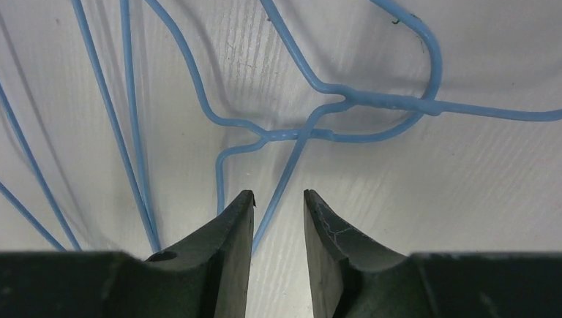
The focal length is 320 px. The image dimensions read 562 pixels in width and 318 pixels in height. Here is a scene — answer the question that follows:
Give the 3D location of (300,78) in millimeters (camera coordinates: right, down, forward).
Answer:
(9, -37, 145)

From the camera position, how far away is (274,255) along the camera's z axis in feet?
0.634

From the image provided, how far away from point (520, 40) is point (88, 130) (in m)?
0.217

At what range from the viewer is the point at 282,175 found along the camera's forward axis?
168mm

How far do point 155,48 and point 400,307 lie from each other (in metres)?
0.157

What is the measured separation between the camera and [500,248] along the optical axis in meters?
0.158

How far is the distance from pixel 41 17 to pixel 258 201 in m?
0.148

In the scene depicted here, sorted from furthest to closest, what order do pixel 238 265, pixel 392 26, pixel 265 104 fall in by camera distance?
1. pixel 265 104
2. pixel 392 26
3. pixel 238 265

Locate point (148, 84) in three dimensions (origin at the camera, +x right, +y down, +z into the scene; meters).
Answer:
(-0.068, -0.039, 0.164)

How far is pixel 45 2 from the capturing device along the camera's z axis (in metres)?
0.157

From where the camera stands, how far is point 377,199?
0.162 metres

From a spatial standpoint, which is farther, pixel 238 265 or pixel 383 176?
pixel 383 176

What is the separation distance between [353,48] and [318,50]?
0.048 ft

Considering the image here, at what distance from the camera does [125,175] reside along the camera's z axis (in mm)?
193

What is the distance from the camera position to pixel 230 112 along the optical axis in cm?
16.0

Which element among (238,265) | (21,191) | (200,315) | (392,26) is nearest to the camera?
(200,315)

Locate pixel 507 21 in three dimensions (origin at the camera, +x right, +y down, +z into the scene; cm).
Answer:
(8.6, -5.2, 11.9)

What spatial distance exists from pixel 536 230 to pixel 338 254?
0.133m

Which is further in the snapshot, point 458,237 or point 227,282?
point 458,237

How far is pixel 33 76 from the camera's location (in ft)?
0.583

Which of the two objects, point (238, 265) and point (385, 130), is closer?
point (238, 265)

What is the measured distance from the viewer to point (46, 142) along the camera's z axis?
7.73 inches
